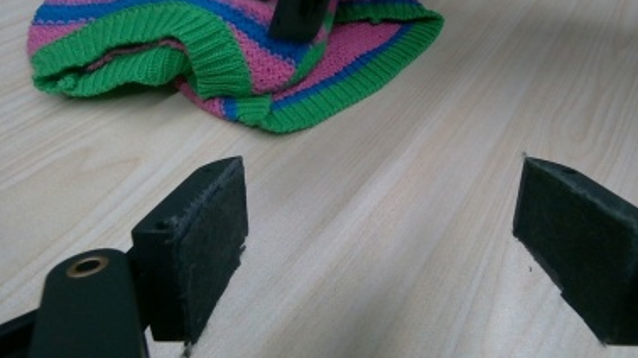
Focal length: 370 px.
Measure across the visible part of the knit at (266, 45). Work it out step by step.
True span ≈ 22.0 cm
Edges: (29, 55), (434, 38)
Apparent span = sqrt((434 - 29)^2 + (55 - 38)^2) = 405 px
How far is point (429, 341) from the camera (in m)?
0.133
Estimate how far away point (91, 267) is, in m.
0.064
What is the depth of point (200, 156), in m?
0.172
